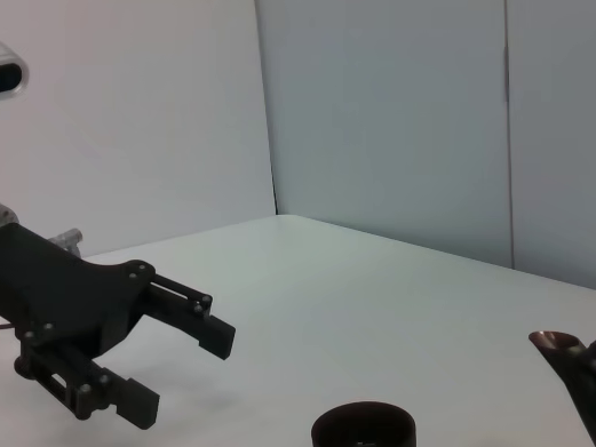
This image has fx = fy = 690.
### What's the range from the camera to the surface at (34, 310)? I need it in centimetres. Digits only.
35.5

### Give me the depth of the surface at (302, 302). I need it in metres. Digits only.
0.610

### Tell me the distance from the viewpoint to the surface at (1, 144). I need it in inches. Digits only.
30.6

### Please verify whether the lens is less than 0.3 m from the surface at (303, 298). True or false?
false

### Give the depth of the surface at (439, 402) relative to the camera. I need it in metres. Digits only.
0.415

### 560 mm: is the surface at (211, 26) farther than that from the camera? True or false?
true

